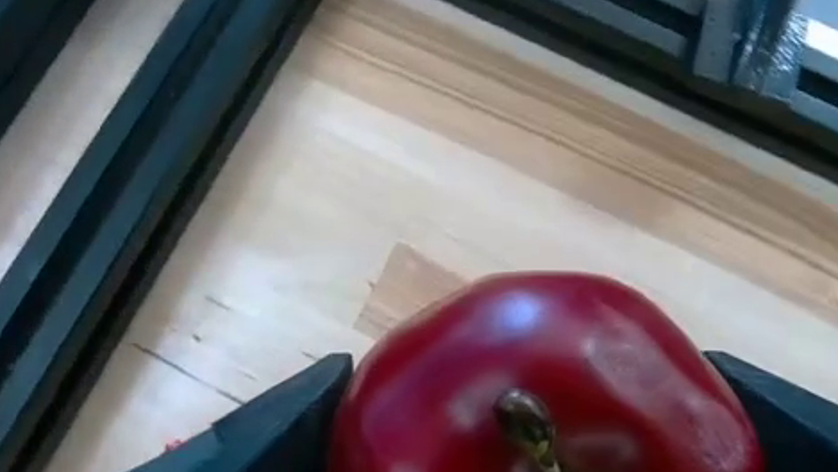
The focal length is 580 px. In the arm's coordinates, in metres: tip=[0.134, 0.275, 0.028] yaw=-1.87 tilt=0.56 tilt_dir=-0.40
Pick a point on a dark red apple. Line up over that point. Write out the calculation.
Dark red apple: at (547, 465)
Going straight down, the gripper lands at: (530, 384)
Gap right in the image ~ -0.004 m
Gap up in the image ~ -0.012 m
Image right, in the arm's axes = (cos(yaw), sin(yaw)) = (cos(-1.87), sin(-1.87)) = (-0.295, -0.956)
Image up, in the arm's axes = (-sin(yaw), cos(yaw)) = (0.956, -0.295)
Move = gap right * image right + gap up * image up = -0.004 * (-0.295, -0.956) + (-0.012) * (0.956, -0.295) = (-0.010, 0.007) m
New position = tip + move = (0.134, 0.275) + (-0.010, 0.007) = (0.124, 0.282) m
Distance to move = sqrt((-0.010)**2 + 0.007**2) = 0.012 m
Lined up before the move (within 0.02 m)? 0.012 < 0.02, so yes
